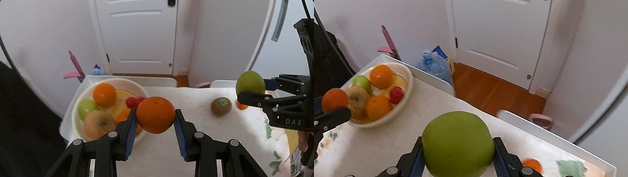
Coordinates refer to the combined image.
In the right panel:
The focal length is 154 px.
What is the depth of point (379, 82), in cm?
33.4
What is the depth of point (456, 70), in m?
1.51
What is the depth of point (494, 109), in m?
1.20
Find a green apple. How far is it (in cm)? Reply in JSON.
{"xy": [458, 147], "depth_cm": 9.3}
